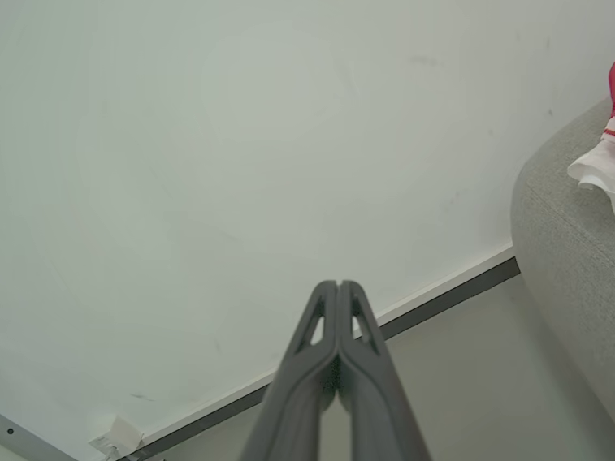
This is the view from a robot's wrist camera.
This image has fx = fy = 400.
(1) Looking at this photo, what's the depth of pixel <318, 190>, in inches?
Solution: About 26.8 inches
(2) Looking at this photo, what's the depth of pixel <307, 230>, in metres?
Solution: About 0.715 metres
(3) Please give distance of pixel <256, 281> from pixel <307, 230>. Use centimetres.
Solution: About 15.1 centimetres
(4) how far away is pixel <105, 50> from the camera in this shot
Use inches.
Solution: About 24.0 inches
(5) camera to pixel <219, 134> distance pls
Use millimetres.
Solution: About 651 millimetres
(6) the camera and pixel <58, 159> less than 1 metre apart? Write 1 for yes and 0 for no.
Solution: 1
